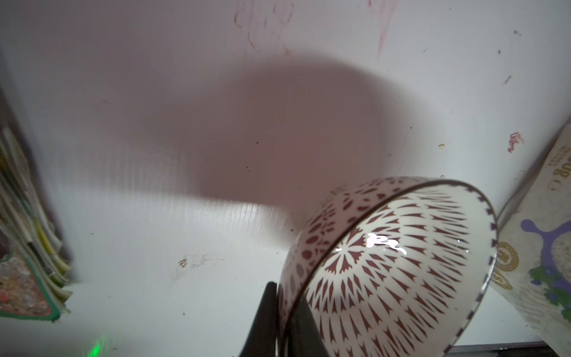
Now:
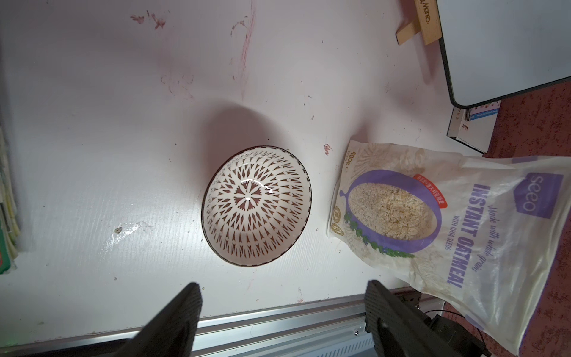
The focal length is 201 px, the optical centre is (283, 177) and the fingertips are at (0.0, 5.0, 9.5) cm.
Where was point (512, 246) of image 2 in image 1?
out of view
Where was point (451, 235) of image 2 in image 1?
out of view
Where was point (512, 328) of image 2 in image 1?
out of view
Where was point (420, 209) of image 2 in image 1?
out of view
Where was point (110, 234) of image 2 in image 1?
[174, 268]
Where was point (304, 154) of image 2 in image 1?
[466, 152]
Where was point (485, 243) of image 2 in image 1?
out of view
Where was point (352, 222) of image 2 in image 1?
[555, 290]
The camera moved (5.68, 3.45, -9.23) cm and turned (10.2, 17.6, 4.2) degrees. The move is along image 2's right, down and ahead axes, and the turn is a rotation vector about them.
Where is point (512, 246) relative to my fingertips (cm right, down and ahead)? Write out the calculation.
In image 1: out of view, so can't triangulate
Depth by eye ≈ 16.3 cm
Right of the camera ≈ 18.7 cm
Down from the camera ≈ 5.3 cm
Offset = (right, down, depth) − fingertips = (18.7, 5.3, 16.3) − (0.0, 5.0, 9.5) = (18.7, 0.3, 6.8) cm
Would closing now pinch that exact spot? no
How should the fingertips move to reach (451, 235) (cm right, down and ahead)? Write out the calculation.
In image 1: out of view, so can't triangulate
Depth by eye ≈ 19.3 cm
Right of the camera ≈ 16.2 cm
Down from the camera ≈ 5.2 cm
Offset = (right, down, depth) − fingertips = (16.2, 5.2, 19.3) − (0.0, 5.0, 9.5) = (16.2, 0.2, 9.8) cm
Would closing now pinch that exact spot? no
